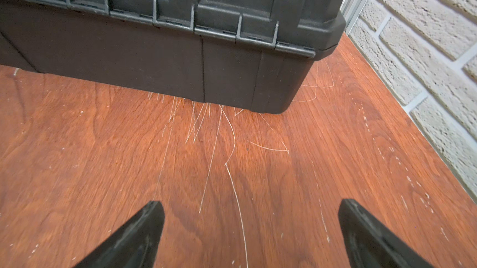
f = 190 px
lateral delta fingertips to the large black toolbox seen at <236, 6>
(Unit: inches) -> 0.6 inches to the left.
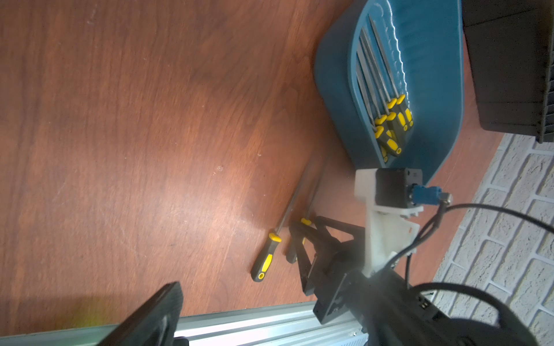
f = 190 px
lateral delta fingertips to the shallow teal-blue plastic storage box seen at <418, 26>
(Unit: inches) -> 7.0 inches to the right.
